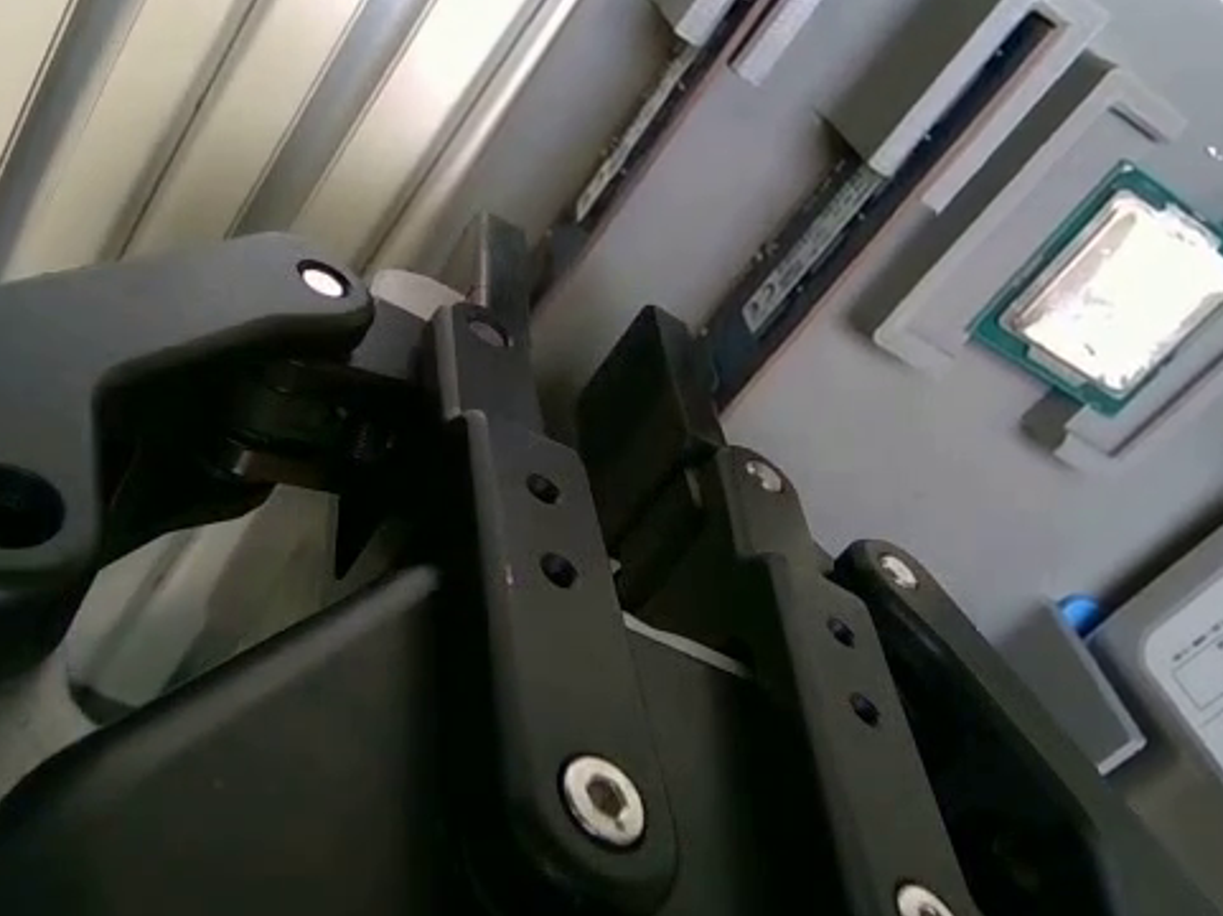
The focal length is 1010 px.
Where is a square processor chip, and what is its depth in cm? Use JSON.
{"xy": [1135, 270], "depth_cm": 17.1}
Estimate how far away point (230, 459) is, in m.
0.100
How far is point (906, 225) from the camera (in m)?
0.180
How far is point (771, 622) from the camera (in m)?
0.094
